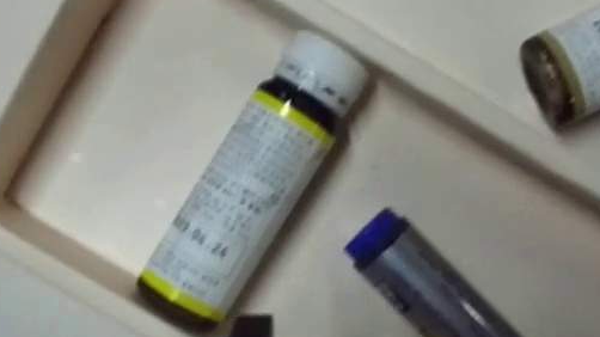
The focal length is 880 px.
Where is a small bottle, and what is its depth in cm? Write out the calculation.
Location: (249, 182)
Edge pixels: (172, 313), (338, 45)
Size in pixels = √((338 - 172)² + (313 - 45)²) = 315 px
Actual size ≈ 7.7 cm
Distance = focal length · actual size / size in pixels = 880 · 7.7 / 315 = 21.5 cm
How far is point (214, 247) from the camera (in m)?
0.21
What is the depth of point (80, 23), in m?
0.22
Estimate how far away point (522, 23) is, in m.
0.23
